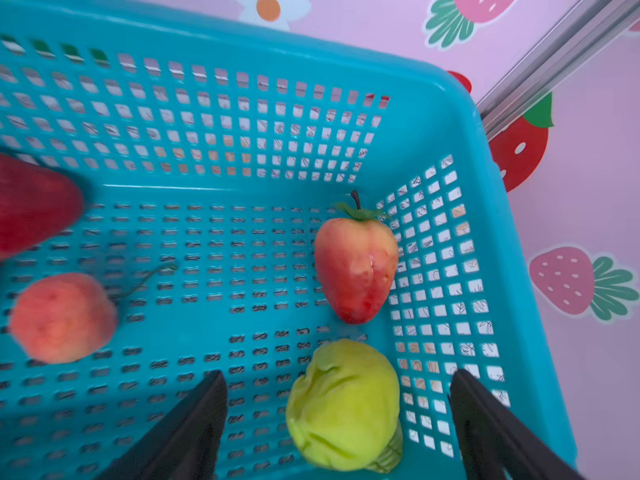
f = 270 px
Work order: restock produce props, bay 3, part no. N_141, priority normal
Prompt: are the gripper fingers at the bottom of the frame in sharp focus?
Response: No, they look dark and blurry.

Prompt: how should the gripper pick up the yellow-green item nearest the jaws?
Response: Close slowly around its sides with light force, since its surface is lumpy and uneven.

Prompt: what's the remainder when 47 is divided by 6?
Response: 5

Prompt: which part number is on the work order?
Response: N_141

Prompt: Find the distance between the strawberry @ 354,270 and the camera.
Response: 0.18 m

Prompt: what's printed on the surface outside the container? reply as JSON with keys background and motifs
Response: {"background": "pale pink-lavender", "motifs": ["strawberries", "flower"]}

